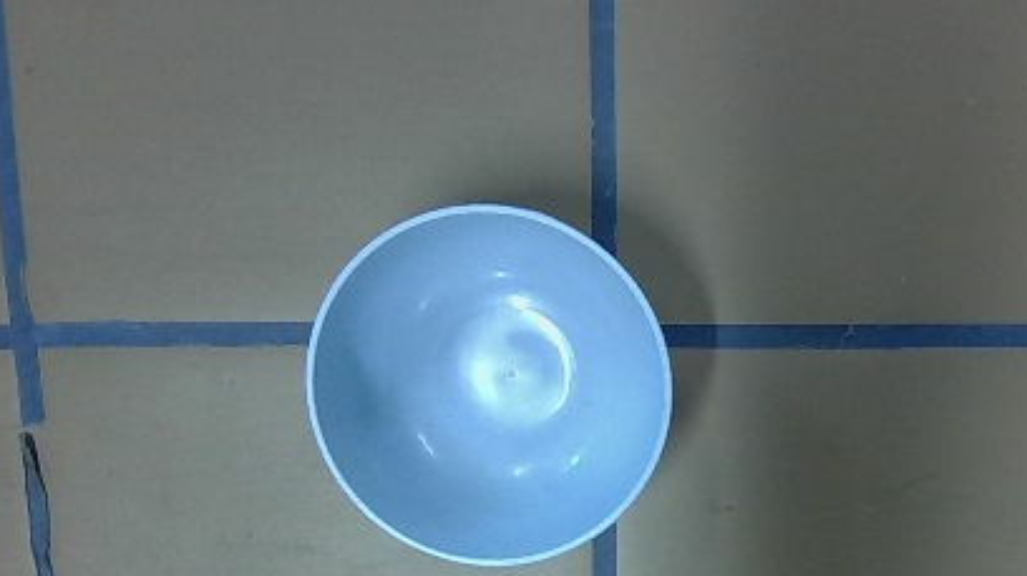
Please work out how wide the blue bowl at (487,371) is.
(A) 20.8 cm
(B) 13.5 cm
B
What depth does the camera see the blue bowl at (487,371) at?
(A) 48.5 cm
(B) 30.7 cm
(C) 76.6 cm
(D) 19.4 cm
A
